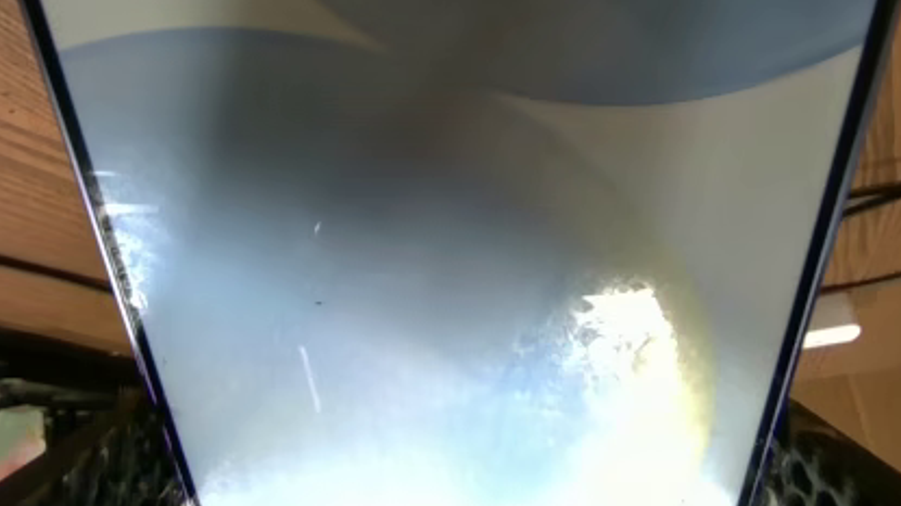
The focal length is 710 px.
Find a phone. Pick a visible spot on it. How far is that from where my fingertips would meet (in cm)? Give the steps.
Where the fingertips would meet: at (472, 429), depth ~ 9.5 cm
Phone: at (465, 61), depth ~ 6.3 cm
Ahead = object depth - fingertip depth = 6.3 - 9.5 = -3.2 cm
Right of the fingertips ~ 0.0 cm
Down from the fingertips ~ -4.4 cm
Distance = sqrt(ahead**2 + right**2 + down**2) = sqrt((-3.2)**2 + 0.0**2 + (-4.4)**2) = 5.4 cm
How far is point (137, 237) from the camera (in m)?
0.072
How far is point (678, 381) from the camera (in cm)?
7.9
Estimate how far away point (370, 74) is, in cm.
6.4
